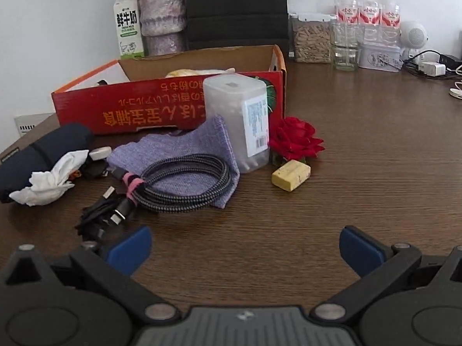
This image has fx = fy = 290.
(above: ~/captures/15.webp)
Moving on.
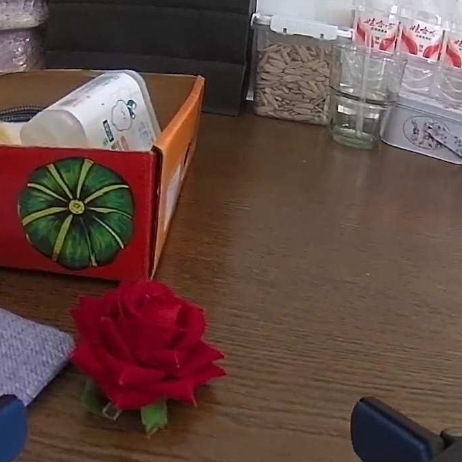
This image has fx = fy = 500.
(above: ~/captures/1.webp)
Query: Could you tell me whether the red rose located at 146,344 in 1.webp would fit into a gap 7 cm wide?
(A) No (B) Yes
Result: (B) Yes
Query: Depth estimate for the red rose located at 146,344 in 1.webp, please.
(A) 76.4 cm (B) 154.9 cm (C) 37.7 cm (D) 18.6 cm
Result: (D) 18.6 cm
